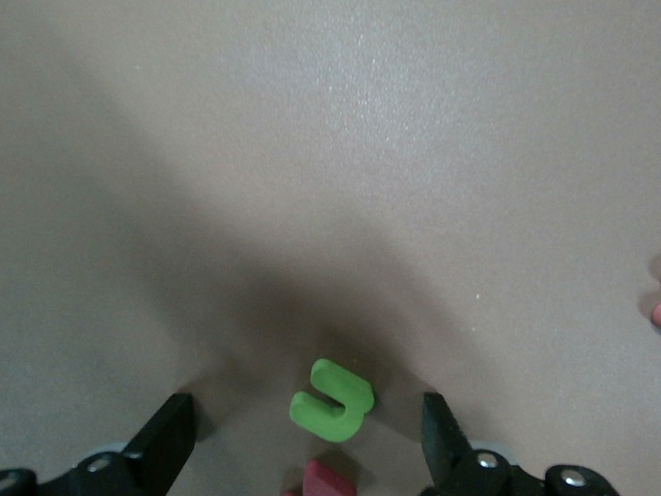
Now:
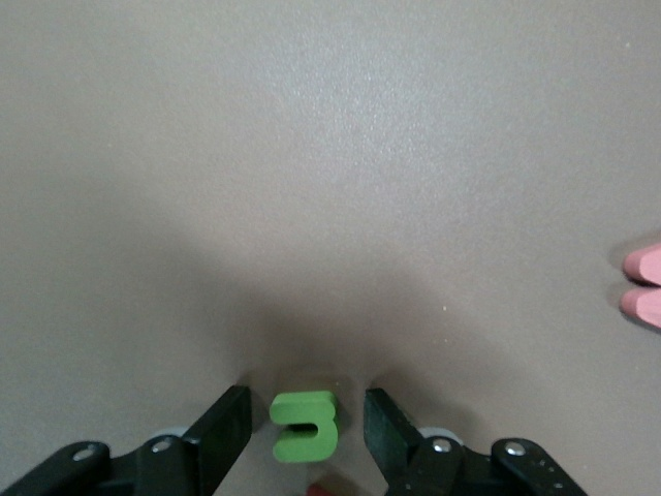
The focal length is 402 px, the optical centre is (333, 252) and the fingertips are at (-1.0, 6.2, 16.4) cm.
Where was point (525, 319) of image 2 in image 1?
[556, 317]
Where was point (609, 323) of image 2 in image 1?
[638, 331]
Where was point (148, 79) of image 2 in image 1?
out of view
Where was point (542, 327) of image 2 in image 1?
[572, 327]
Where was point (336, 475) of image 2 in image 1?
[340, 451]
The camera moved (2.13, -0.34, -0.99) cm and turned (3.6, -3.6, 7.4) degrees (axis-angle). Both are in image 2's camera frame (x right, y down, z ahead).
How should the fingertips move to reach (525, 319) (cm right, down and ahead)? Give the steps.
In image 1: (556, 317)
Lens distortion: small
Corrected for the turn = (556, 317) rotated by (-3.6, 3.6, -7.4) degrees = (601, 314)
Parallax in x = 601 − 525 = 76 px
Pixels from centre = 601 − 333 = 268 px
Depth = (focal length × move right − pixels from centre × move ahead) / parallax = (402 × 2.13 − 268 × (-0.99)) / 76 = (856.26 − (-265.32)) / 76 = 1121.58 / 76 = 14.8 cm
Right of the camera = (x − centre x) × depth / focal length = (525 − 333) × 14.8 / 402 = 7.1 cm
Down from the camera = (y − centre y) × depth / focal length = (319 − 252) × 14.8 / 402 = 2.5 cm
From the fingertips = (right, down, depth) − fingertips = (7.1, 2.5, 14.8) − (-1.0, 6.2, 16.4) = (8.1, -3.7, -1.6) cm
Between the fingers? no
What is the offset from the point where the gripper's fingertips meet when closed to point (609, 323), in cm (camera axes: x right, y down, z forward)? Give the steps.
In image 1: (638, 331)
Lens distortion: small
Corrected for the turn = (638, 331) rotated by (-3.6, 3.6, -7.4) degrees = (694, 318)
Parallax in x = 694 − 609 = 85 px
Pixels from centre = 694 − 333 = 361 px
Depth = (focal length × move right − pixels from centre × move ahead) / parallax = (402 × 2.13 − 361 × (-0.99)) / 85 = (856.26 − (-357.39)) / 85 = 1213.65 / 85 = 14.3 cm
Right of the camera ≈ 10.0 cm
Down from the camera ≈ 2.6 cm
From the fingertips = (right, down, depth) − fingertips = (10.0, 2.6, 14.3) − (-1.0, 6.2, 16.4) = (11.0, -3.6, -2.1) cm
Between the fingers? no
